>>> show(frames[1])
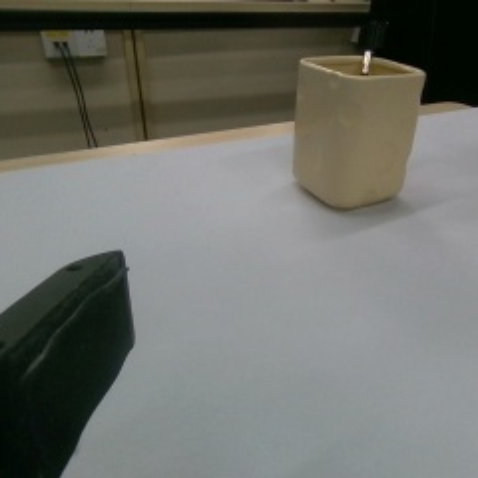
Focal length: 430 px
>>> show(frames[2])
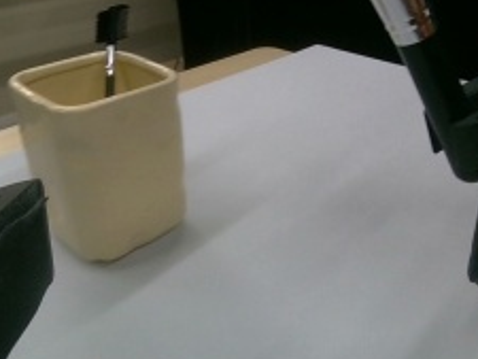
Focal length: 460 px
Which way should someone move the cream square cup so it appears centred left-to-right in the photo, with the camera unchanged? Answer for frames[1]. left
